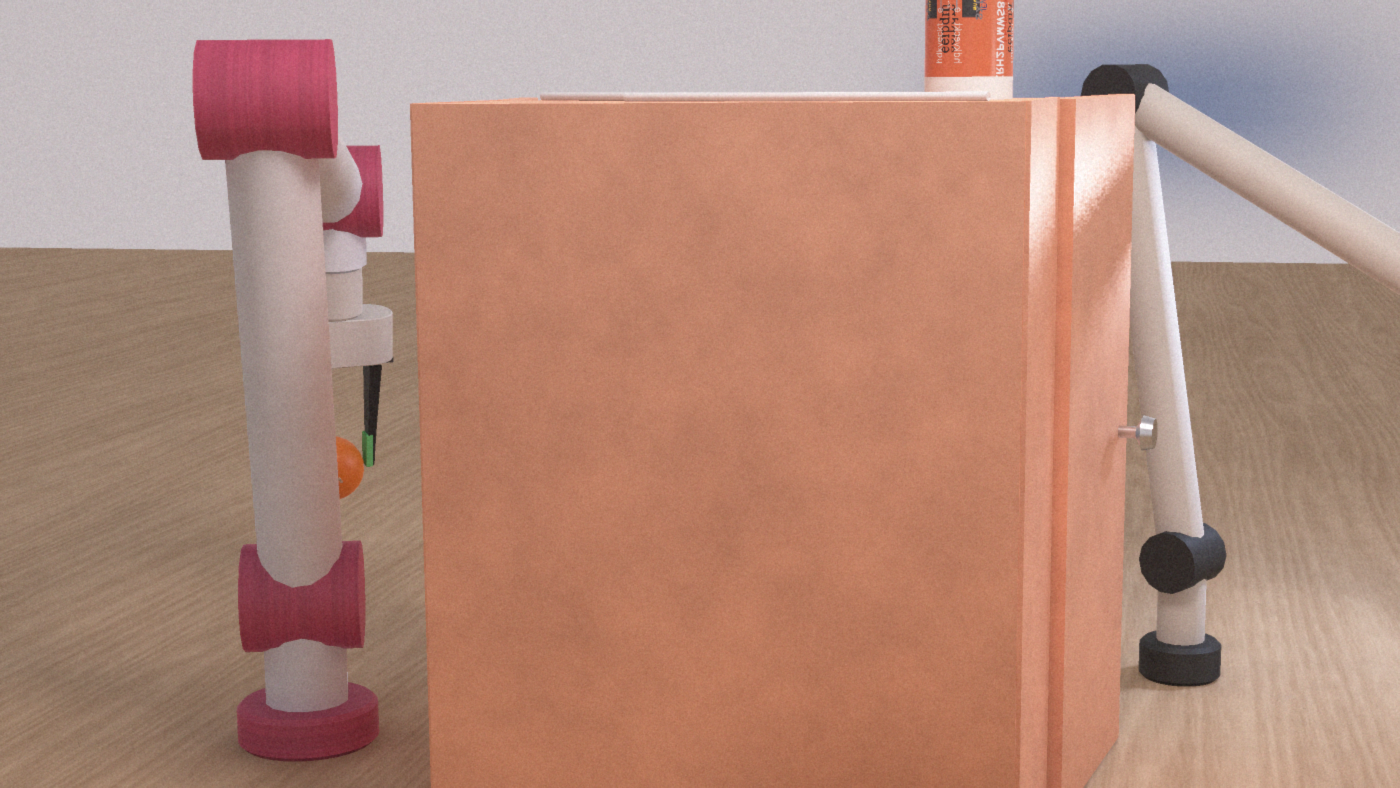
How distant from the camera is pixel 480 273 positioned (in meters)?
1.341

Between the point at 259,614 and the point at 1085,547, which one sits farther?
the point at 259,614

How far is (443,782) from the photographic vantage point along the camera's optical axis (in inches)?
55.44

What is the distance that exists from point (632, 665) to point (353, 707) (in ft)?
1.247

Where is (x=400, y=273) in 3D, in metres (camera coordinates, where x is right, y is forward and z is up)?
(-0.843, 5.621, 0.339)

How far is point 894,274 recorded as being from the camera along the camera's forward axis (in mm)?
1263

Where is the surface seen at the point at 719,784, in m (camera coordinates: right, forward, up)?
(0.013, 1.350, -0.264)

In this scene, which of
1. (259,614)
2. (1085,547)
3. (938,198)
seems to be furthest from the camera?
(259,614)

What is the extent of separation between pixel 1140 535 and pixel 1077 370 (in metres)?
0.992

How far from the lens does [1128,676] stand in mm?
1824

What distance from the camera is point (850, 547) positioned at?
1.299 meters

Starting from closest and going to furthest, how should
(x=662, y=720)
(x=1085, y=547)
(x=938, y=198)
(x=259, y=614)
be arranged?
(x=938, y=198) < (x=662, y=720) < (x=1085, y=547) < (x=259, y=614)

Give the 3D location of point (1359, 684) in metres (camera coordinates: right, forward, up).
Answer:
(0.593, 1.795, -0.261)

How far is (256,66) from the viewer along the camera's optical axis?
1428 mm

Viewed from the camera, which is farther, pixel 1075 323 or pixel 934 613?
pixel 1075 323

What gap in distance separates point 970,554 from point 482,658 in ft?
1.150

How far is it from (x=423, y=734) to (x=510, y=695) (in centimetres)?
32.3

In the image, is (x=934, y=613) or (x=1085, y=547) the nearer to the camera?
(x=934, y=613)

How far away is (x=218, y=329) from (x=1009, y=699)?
3.378 metres

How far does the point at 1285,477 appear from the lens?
2708 mm

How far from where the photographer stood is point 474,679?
138.9 centimetres

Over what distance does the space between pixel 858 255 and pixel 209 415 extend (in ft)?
7.248

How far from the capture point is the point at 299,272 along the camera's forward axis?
1.498 m
